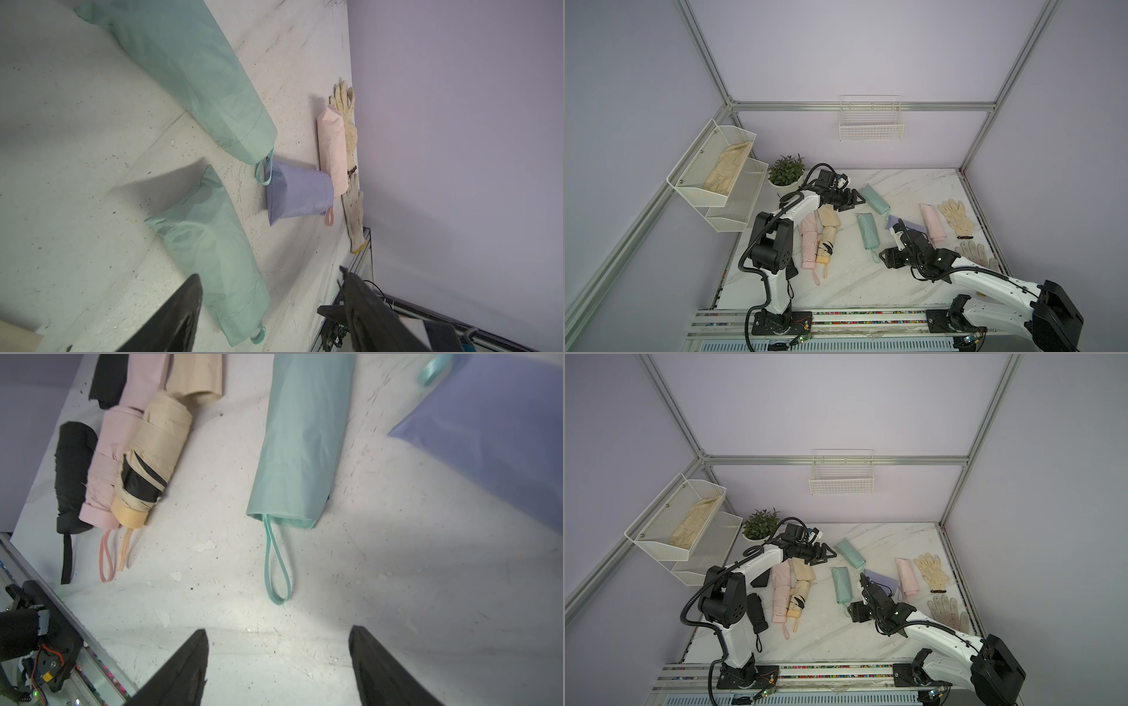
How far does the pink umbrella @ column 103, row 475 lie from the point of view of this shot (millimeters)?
262 mm.

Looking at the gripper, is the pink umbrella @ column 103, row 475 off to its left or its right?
Left.

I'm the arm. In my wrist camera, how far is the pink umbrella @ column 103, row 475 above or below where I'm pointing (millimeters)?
29 mm up.

